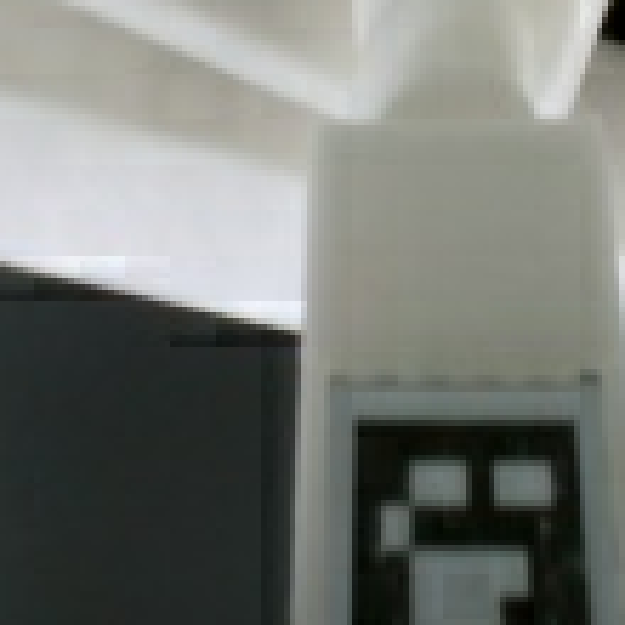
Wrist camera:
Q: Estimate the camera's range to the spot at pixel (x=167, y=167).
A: 13.4 cm
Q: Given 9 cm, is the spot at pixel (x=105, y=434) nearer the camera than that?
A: no
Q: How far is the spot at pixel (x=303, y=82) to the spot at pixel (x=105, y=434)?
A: 10.2 cm
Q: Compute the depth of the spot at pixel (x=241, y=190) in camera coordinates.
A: 13.5 cm
